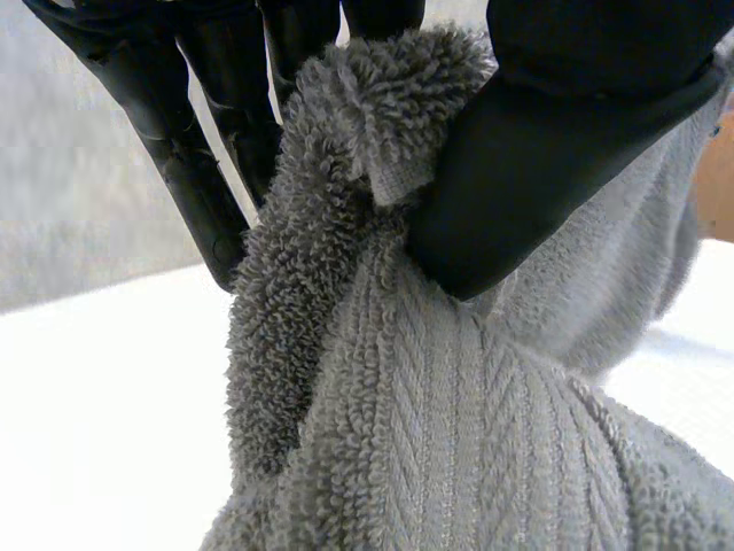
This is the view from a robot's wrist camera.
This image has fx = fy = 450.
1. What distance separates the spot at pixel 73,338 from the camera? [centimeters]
54.8 centimeters.
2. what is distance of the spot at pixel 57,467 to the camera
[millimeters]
356 millimeters.
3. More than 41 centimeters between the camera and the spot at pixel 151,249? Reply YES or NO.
YES.
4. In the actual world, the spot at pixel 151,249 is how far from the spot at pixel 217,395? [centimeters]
35.5 centimeters.
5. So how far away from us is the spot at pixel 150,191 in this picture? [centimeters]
67.0 centimeters.
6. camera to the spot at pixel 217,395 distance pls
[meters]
0.441 meters.
